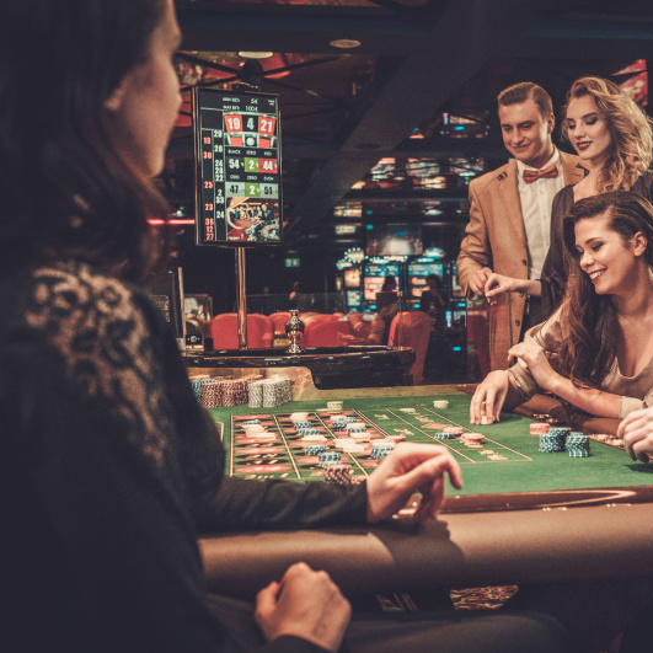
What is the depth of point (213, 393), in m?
2.859
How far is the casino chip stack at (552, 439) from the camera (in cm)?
188.8
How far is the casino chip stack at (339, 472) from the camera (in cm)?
148.4
